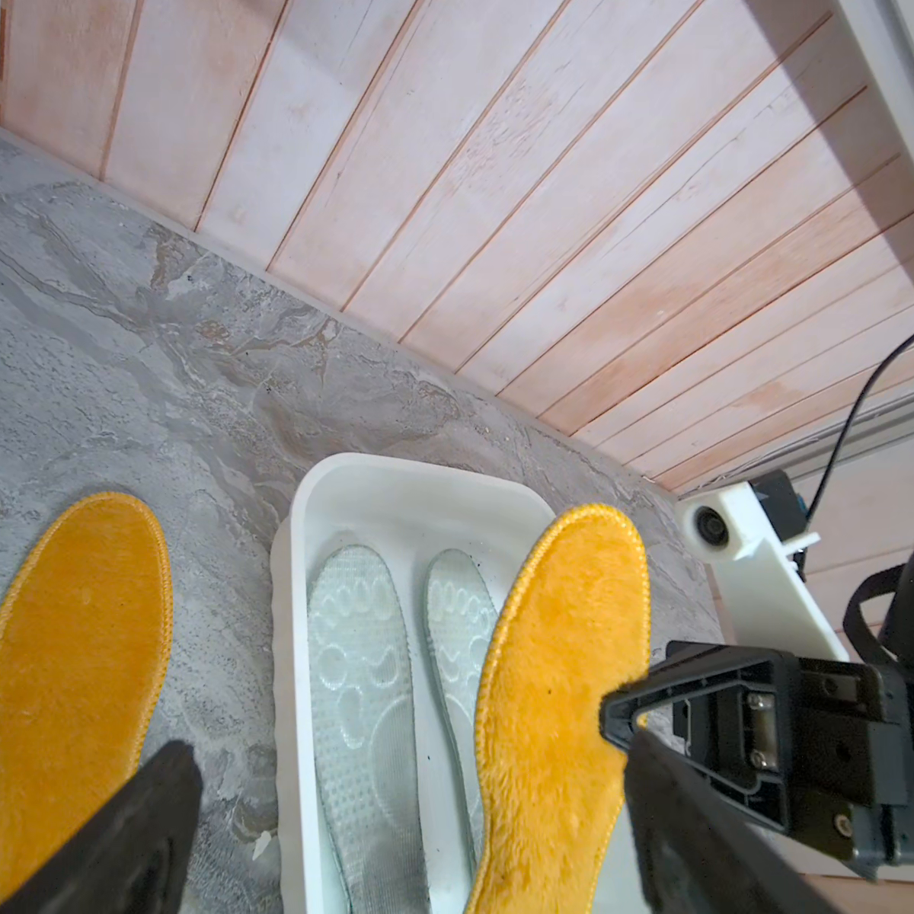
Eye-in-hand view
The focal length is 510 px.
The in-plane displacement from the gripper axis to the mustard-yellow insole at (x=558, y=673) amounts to 6 cm right and 8 cm down.
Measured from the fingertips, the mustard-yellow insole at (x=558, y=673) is 13 cm away.
